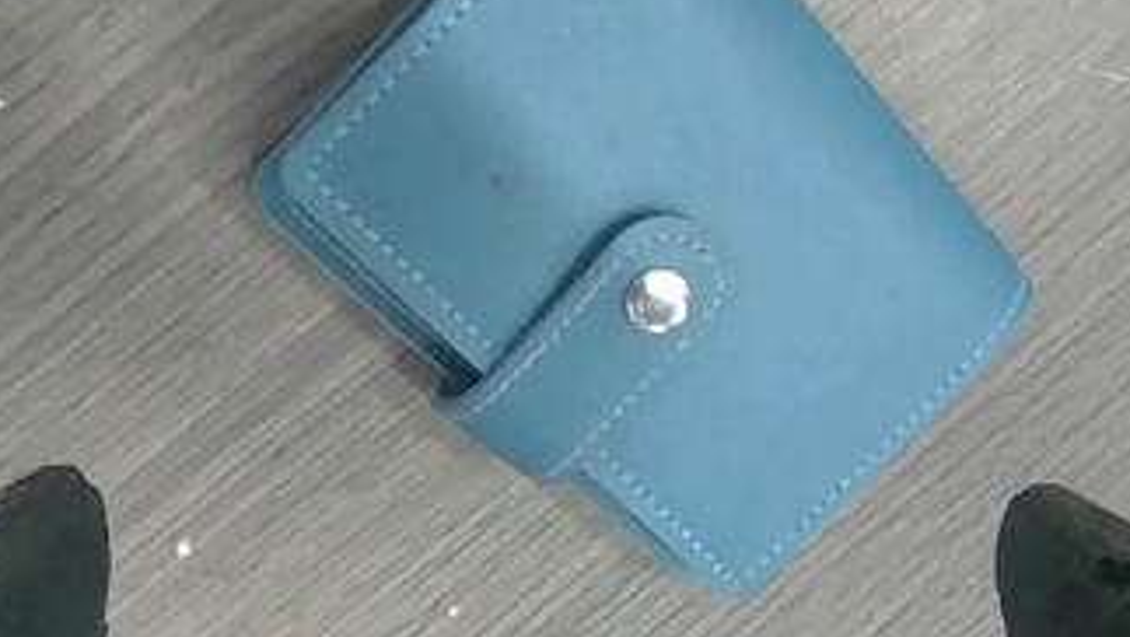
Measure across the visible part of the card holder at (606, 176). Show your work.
Actual span ≈ 8.0 cm
Opposite edges: (445, 408), (845, 53)
Apparent span = √((845 − 445)² + (408 − 53)²) = 535 px
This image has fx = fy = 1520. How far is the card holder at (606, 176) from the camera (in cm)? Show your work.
Distance = focal length × actual span / apparent span = 1520 × 8.0 / 535 = 22.7 cm
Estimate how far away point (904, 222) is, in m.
0.233
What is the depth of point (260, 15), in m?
0.215
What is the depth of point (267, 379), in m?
0.229
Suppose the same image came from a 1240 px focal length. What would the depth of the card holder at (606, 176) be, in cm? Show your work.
Distance = focal length × actual span / apparent span = 1240 × 8.0 / 535 = 18.5 cm
